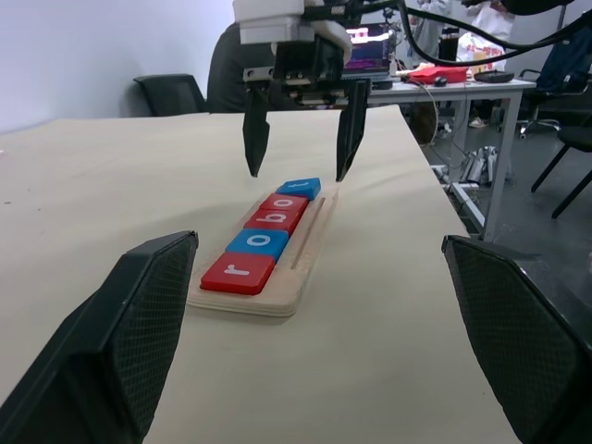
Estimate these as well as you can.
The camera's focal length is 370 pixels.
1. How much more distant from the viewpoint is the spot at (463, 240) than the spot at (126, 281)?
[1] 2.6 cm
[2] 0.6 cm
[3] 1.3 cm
[1] 2.6 cm
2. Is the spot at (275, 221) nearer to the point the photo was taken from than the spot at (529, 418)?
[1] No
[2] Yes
[1] No
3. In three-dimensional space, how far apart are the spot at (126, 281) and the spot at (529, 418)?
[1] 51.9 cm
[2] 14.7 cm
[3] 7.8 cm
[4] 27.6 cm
[3] 7.8 cm
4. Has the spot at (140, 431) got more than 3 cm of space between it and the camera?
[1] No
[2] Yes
[2] Yes
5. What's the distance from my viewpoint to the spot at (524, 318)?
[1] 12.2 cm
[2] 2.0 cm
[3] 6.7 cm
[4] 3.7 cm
[3] 6.7 cm
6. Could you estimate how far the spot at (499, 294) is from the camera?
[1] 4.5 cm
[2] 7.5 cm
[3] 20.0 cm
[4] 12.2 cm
[2] 7.5 cm
